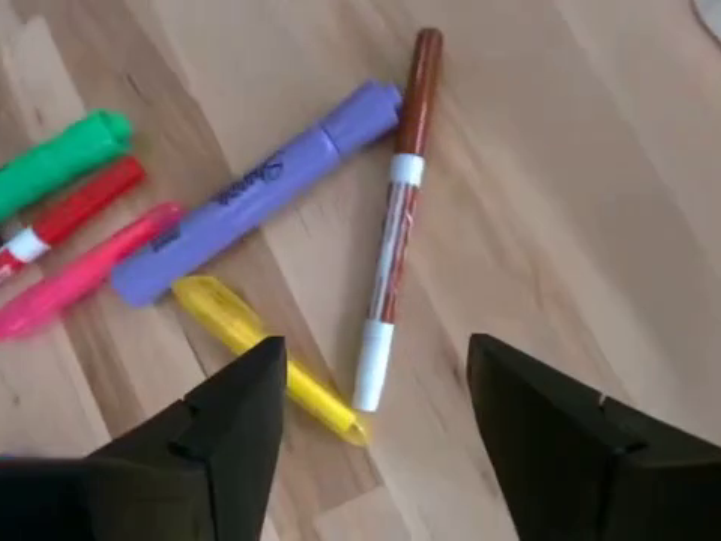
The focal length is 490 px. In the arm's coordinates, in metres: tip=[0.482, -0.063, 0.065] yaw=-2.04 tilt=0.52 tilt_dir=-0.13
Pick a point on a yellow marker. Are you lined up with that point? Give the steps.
Yellow marker: pixel (226, 314)
Where the gripper would land: (397, 347)
Gap right in the image ≈ -0.061 m
Gap up in the image ≈ 0.012 m
Image right, in the arm's axes = (cos(yaw), sin(yaw)) = (cos(-2.04), sin(-2.04)) = (-0.452, -0.892)
Image up, in the arm's axes = (-sin(yaw), cos(yaw)) = (0.892, -0.452)
Move = gap right × image right + gap up × image up = -0.061 × (-0.452, -0.892) + 0.012 × (0.892, -0.452) = (0.038, 0.049) m
New position = tip + move = (0.482, -0.063) + (0.038, 0.049) = (0.520, -0.014) m
Distance to move = √(0.038² + 0.049²) = 0.062 m
Lined up (within 0.02 m)? 0.062 ≥ 0.02, so no
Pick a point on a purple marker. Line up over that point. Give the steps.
Purple marker: pixel (260, 190)
Where the gripper would land: (397, 347)
Gap right in the image ≈ -0.045 m
Gap up in the image ≈ 0.054 m
Image right, in the arm's axes = (cos(yaw), sin(yaw)) = (cos(-2.04), sin(-2.04)) = (-0.452, -0.892)
Image up, in the arm's axes = (-sin(yaw), cos(yaw)) = (0.892, -0.452)
Move = gap right × image right + gap up × image up = -0.045 × (-0.452, -0.892) + 0.054 × (0.892, -0.452) = (0.069, 0.016) m
New position = tip + move = (0.482, -0.063) + (0.069, 0.016) = (0.551, -0.047) m
Distance to move = √(0.069² + 0.016²) = 0.071 m
Lined up before the move (within 0.02 m)? 0.071 ≥ 0.02, so no
